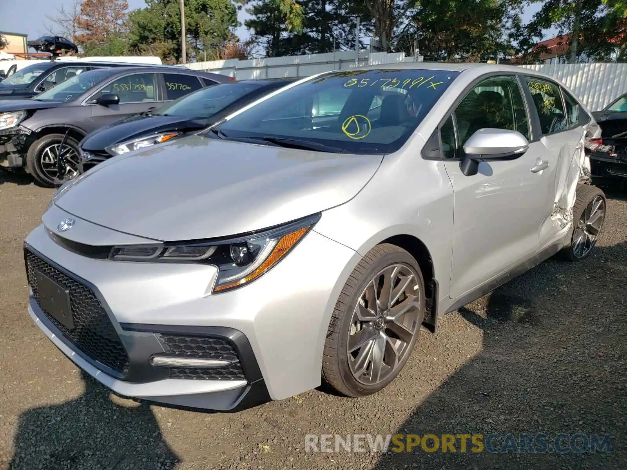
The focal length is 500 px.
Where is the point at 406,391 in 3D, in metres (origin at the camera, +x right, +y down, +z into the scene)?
(0.49, 0.81, 2.62)

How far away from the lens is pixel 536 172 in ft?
10.9

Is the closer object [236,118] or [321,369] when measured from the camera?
[321,369]

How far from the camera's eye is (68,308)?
216 centimetres

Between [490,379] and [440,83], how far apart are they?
1726 mm

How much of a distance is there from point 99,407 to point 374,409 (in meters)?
1.34

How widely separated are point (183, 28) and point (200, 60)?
8.64 m

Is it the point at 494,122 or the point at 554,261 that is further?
the point at 554,261

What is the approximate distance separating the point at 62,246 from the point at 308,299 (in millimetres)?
1150

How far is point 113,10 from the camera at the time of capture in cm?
5003

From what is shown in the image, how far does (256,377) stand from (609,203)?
641 cm

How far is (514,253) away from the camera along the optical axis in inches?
130

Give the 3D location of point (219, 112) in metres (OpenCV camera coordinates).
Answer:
(-1.15, -1.50, 6.16)

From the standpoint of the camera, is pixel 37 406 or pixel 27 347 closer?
pixel 37 406

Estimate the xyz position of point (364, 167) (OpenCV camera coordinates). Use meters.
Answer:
(0.24, -0.33, 2.41)

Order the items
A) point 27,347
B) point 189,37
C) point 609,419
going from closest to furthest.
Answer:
point 609,419
point 27,347
point 189,37

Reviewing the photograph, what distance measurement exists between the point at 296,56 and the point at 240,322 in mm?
23164

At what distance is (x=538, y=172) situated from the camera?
336cm

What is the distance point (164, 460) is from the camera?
212 cm

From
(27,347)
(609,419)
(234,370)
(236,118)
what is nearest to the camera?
(234,370)

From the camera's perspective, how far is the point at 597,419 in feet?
7.95

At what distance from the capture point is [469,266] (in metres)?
2.91

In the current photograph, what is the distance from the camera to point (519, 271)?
345 cm
